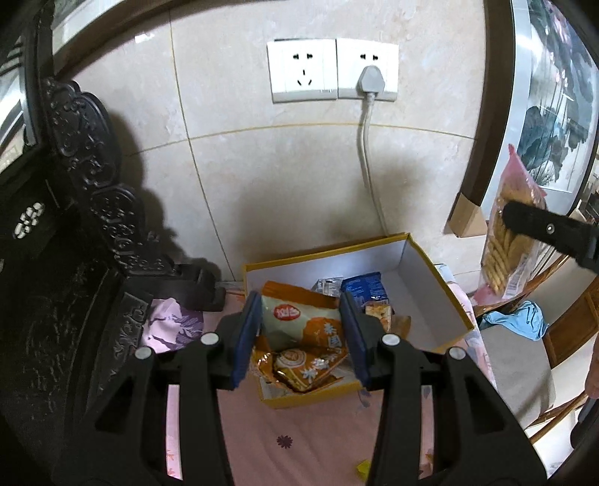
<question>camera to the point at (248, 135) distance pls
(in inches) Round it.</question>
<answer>12</answer>
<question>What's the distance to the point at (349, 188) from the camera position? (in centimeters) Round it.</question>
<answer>36</answer>
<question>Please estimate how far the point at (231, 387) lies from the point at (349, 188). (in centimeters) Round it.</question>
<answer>34</answer>
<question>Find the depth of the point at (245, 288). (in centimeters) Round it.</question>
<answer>35</answer>
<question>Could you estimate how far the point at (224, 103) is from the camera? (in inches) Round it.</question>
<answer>10</answer>
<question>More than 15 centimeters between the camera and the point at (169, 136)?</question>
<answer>Yes.</answer>
